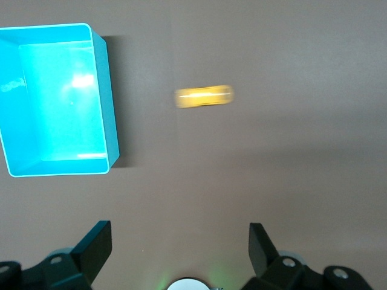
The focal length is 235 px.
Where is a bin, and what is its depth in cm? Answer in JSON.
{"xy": [107, 90], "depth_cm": 56.0}
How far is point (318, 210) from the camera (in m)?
0.654
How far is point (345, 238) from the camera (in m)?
0.672
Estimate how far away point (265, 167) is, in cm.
62.9
